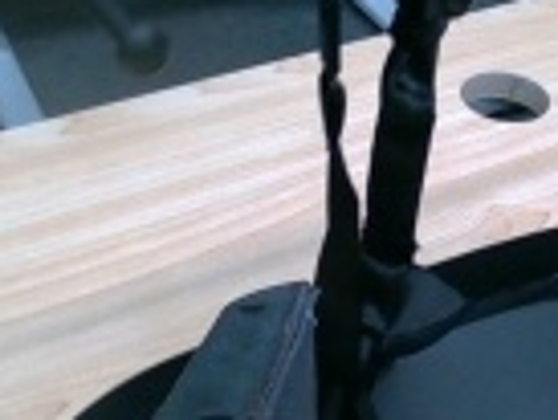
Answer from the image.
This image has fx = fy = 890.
the strap seen at column 344, row 222–the surface at column 462, row 344 distance ... 136 mm.
Euclidean the surface at column 250, row 55–the surface at column 83, row 311 ... 1391 mm.
est. distance the surface at column 388, row 238 to the surface at column 177, row 63 ... 1473 mm.
more remote of the surface at column 360, row 299 and the surface at column 177, row 63 ... The surface at column 177, row 63.
measured distance the surface at column 360, row 299 to the surface at column 22, row 120 ... 1336 mm.
